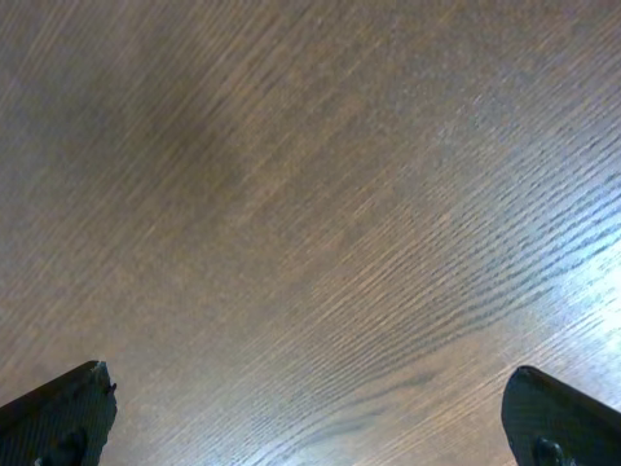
Where along the depth axis is the spot at pixel [325, 106], counting from the camera (centimeters)?
20.9 centimeters.
In this image, is the spot at pixel [141, 26] over 12 centimeters away from the camera? Answer yes or no.
Yes.
please estimate depth for the spot at pixel [603, 385]
(Unit: centimeters)
21.9 centimeters.
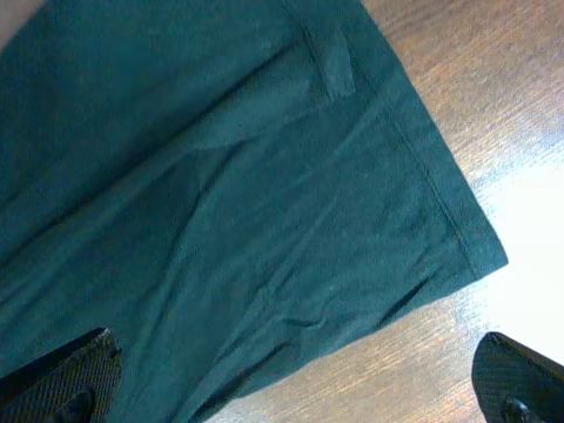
Where along the depth axis is the spot at pixel [310, 84], counting from the camera (centimeters)?
26.8 centimeters.
In this image, is the spot at pixel [370, 326] over 20 centimeters away from the camera? Answer yes or no.
Yes.
please estimate depth for the spot at pixel [468, 244]
(Unit: centimeters)
26.2 centimeters.
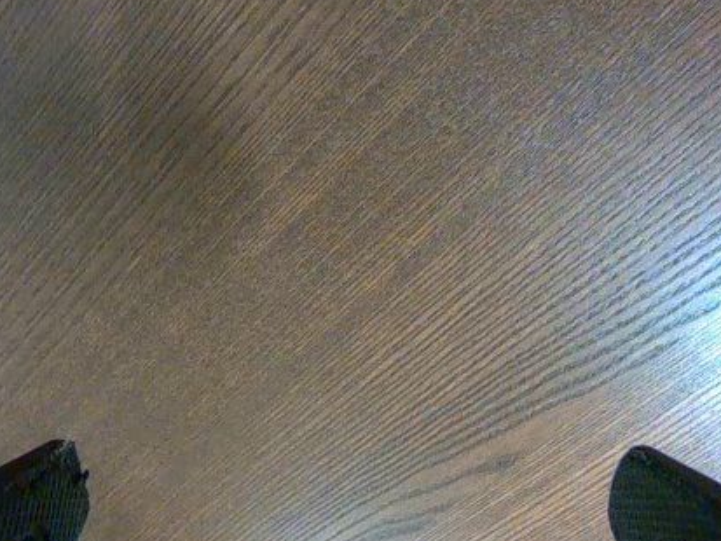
Where along the depth axis is the spot at pixel [714, 517], counting from the camera (centimeters)?
7.1 centimeters.
In this image, is the spot at pixel [182, 217] over 60 centimeters away from the camera? Answer yes or no.
No.
please estimate depth for the spot at pixel [592, 25]
(Unit: centimeters)
19.2 centimeters.
